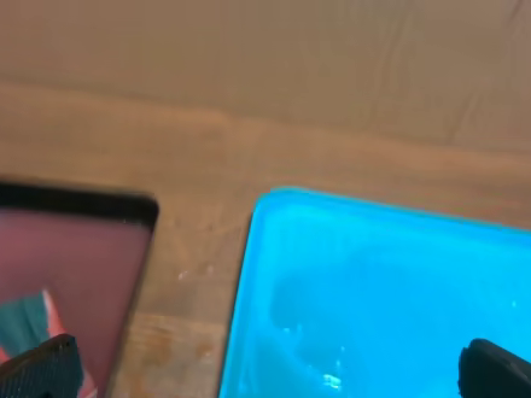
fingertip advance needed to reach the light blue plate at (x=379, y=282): 260 mm
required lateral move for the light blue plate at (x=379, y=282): right
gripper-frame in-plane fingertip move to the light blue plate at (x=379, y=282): 111 mm to the right; 162 mm down
